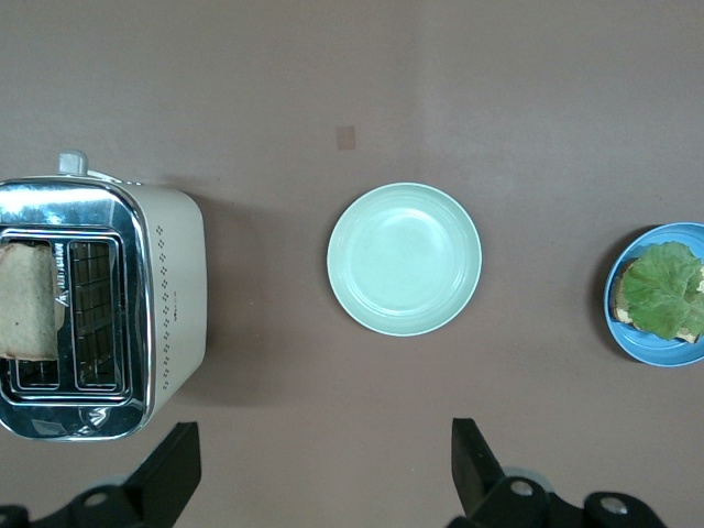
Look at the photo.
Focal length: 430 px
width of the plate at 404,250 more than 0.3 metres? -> no
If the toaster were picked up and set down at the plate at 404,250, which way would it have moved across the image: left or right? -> right
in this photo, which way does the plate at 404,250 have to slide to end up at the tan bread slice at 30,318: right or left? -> left
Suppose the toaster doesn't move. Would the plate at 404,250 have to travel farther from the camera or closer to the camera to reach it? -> closer
